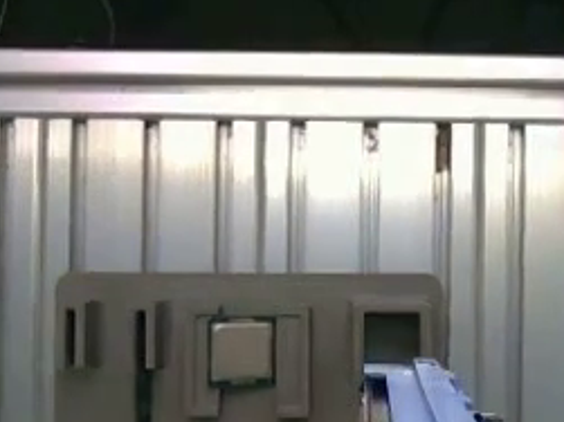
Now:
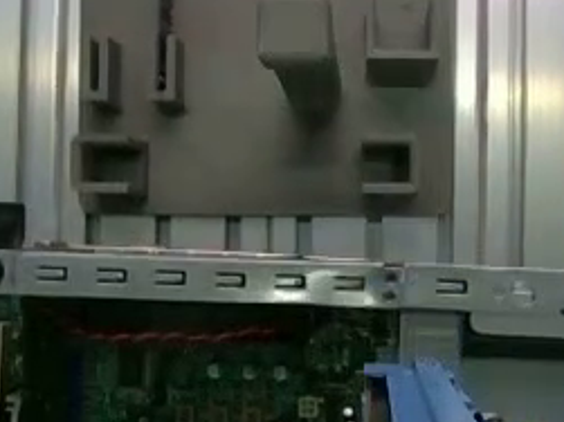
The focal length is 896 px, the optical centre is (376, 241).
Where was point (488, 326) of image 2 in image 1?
out of view
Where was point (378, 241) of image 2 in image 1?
out of view
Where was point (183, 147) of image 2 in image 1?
out of view
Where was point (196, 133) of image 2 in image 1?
out of view
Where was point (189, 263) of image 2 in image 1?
out of view
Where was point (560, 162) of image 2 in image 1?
out of view
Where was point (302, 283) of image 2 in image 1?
out of view
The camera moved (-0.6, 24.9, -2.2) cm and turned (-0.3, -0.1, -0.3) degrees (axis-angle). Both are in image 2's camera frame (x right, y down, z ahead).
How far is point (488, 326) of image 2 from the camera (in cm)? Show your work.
Same point in image 1: out of view, so can't triangulate
Depth by eye ≈ 33.1 cm
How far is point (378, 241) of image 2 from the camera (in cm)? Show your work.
Same point in image 1: out of view, so can't triangulate
Depth by eye ≈ 50.4 cm
